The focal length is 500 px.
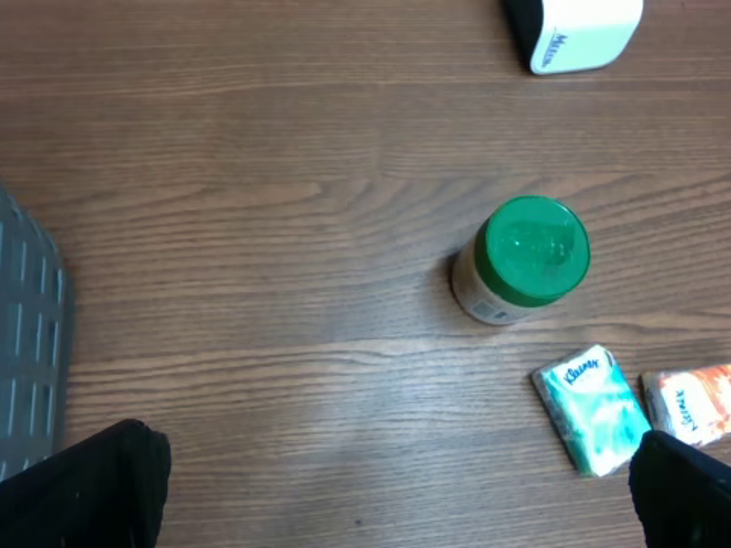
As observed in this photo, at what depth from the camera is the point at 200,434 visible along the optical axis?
324 millimetres

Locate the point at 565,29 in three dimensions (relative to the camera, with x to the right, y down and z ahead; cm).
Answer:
(15.8, -19.2, 37.8)

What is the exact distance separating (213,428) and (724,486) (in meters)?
0.305

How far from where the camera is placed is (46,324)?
0.982 feet

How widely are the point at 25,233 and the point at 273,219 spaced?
14.9 centimetres

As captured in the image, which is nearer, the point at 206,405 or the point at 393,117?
the point at 206,405

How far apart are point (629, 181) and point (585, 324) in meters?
0.134

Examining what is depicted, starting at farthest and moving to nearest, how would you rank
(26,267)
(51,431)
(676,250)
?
(676,250)
(51,431)
(26,267)

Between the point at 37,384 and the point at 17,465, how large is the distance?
0.045m

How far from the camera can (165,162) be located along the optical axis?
37.6 cm

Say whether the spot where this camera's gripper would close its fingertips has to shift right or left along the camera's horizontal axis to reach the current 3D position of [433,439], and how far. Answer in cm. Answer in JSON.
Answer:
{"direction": "right", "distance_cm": 4.1}

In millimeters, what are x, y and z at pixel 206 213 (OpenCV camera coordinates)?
(-115, -44, 367)

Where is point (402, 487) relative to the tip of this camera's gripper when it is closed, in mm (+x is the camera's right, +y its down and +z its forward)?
(20, 106, 227)

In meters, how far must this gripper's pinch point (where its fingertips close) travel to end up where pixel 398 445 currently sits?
0.248

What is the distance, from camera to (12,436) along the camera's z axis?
0.826ft

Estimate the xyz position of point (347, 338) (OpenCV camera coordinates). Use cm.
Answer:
(-1.2, 4.5, 34.7)

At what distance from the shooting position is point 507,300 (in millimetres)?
292

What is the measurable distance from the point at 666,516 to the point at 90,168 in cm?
40.1

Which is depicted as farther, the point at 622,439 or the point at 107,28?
the point at 107,28

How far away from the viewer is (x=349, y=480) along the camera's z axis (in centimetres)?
32.1

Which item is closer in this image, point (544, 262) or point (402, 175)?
point (544, 262)

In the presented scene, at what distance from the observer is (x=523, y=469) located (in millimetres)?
329

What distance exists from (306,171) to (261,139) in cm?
4.4

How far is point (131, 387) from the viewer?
0.329m

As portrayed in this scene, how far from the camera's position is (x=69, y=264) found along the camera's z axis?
350 mm

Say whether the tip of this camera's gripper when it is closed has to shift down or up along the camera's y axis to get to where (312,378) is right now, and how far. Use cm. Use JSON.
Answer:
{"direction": "down", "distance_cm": 3.7}

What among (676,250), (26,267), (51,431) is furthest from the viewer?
(676,250)
